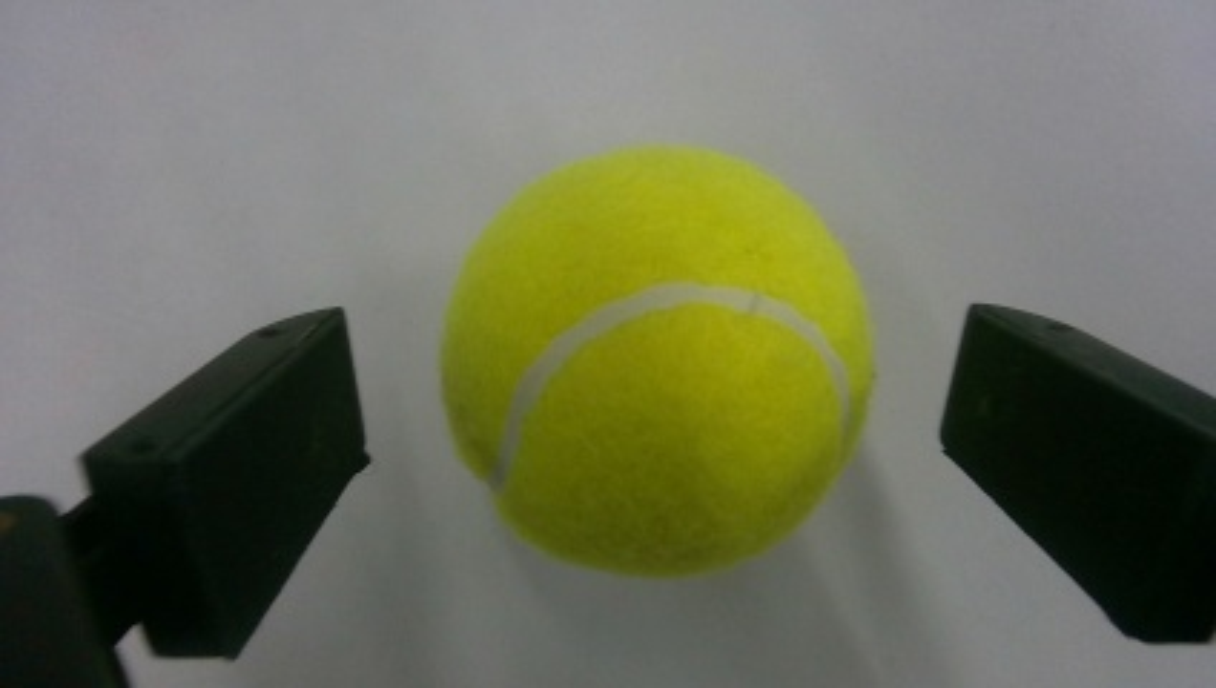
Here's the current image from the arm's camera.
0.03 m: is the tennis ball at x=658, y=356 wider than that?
Yes
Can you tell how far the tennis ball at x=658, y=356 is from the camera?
2.8 in
